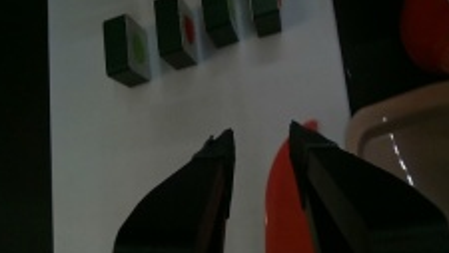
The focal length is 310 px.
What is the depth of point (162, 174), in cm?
26.7
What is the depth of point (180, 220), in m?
0.08
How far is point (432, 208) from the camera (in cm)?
7.6
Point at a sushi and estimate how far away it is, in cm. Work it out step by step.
Position in the image: (216, 6)
Endpoints: (204, 11), (229, 5)
Size in pixels = sqrt((229 - 204)^2 + (11 - 5)^2) = 26 px
Actual size: about 2.0 cm
Depth = focal length * actual size / size in pixels = 310 * 2.0 / 26 = 23.8 cm
